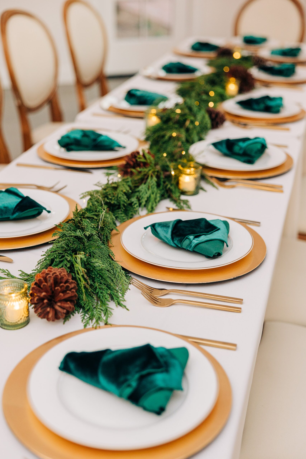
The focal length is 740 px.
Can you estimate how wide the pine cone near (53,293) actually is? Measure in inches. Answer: Around 3.3 inches across.
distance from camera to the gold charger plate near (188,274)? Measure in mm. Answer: The gold charger plate near (188,274) sits about 1470 millimeters away.
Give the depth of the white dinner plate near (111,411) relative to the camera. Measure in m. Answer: It's roughly 1.124 meters from the lens.
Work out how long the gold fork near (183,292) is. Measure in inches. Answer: Approximately 8.6 inches.
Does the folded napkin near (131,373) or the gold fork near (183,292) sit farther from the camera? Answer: That's the gold fork.
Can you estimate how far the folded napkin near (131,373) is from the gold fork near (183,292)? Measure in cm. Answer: 31.1 centimeters
